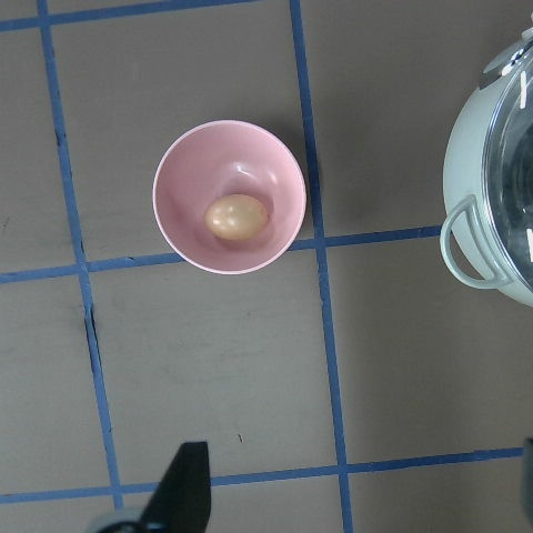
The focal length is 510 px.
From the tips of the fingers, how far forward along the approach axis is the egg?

About 32.1 centimetres.

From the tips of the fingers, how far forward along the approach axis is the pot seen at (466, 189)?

About 25.1 centimetres.

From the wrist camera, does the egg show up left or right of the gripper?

Left.

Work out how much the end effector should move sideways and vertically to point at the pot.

10.0 centimetres right; 9.3 centimetres up.

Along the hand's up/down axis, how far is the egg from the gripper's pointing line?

7.1 centimetres up.

